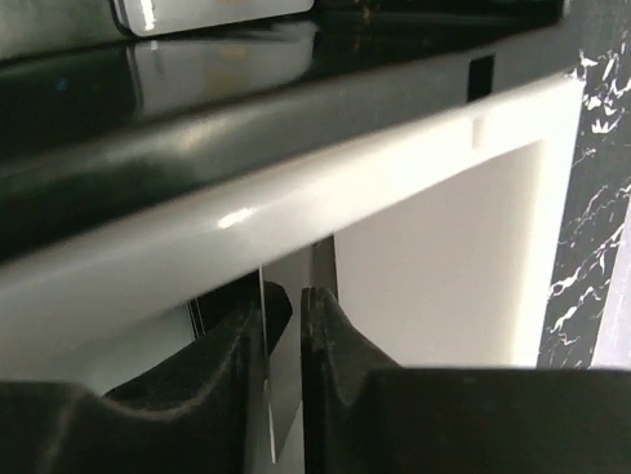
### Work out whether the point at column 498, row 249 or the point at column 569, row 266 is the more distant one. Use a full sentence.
From the camera's viewpoint, the farther of the point at column 498, row 249 and the point at column 569, row 266 is the point at column 569, row 266.

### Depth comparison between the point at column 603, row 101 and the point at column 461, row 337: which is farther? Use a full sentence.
Between the point at column 603, row 101 and the point at column 461, row 337, the more distant from the lens is the point at column 603, row 101.

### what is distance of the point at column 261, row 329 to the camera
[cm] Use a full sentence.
The z-distance from the camera to the point at column 261, row 329 is 11.9 centimeters.

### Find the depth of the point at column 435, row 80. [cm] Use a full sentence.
The photo places the point at column 435, row 80 at a depth of 7.8 centimeters.

